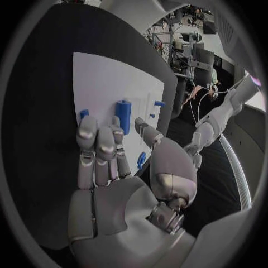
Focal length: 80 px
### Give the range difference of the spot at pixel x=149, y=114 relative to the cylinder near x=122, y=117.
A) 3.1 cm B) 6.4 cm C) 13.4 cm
C)

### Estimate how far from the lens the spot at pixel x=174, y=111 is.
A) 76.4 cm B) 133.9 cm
B)

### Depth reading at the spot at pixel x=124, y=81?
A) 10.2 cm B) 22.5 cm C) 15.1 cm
C)

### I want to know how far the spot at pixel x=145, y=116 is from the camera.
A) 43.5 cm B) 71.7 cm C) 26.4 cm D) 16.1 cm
C)

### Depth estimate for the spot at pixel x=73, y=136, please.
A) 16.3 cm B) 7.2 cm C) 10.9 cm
C)

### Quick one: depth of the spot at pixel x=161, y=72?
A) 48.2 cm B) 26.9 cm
B)

